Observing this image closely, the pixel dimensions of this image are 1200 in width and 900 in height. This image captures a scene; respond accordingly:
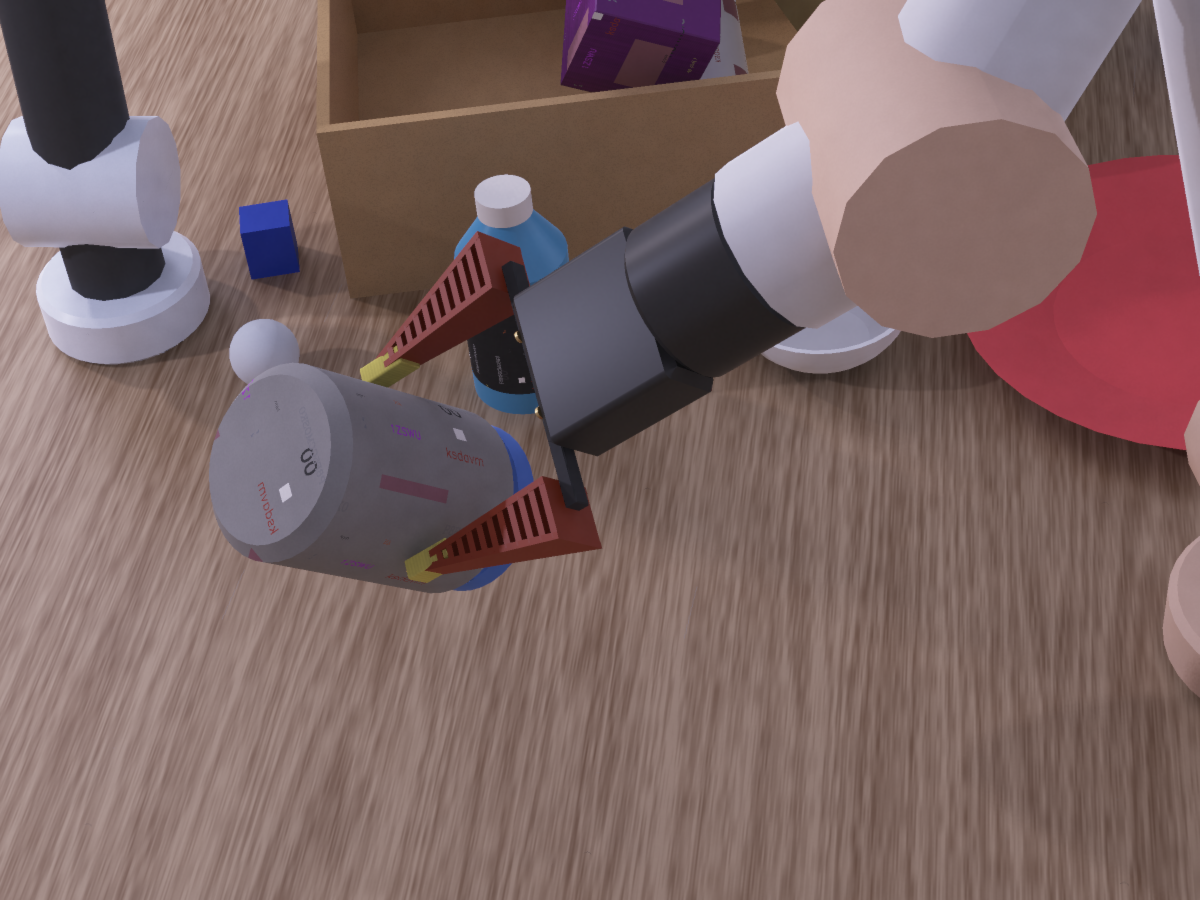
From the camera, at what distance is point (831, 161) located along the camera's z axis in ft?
2.432

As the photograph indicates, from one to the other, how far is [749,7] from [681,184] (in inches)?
11.06

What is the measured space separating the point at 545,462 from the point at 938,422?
8.49 inches

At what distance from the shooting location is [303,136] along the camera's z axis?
4.770ft

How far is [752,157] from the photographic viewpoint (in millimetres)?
787

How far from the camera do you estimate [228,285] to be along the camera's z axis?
1342 mm

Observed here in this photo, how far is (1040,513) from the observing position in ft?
3.749

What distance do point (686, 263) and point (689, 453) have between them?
0.412 m

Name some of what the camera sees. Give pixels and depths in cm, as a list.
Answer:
- jar [355, 476]: 84.8 cm

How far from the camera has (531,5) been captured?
5.031ft

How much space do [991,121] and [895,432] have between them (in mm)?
497

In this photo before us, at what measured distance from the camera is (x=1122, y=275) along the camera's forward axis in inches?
50.09

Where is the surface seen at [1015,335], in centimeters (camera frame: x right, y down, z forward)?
(23.2, -6.4, 122.8)

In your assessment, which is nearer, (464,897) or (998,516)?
(464,897)

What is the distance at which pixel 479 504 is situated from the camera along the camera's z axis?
2.968ft

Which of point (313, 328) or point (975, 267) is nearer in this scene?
point (975, 267)

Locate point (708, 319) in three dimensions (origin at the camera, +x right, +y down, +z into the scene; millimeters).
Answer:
(39, -47, 796)

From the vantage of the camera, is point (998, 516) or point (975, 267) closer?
point (975, 267)
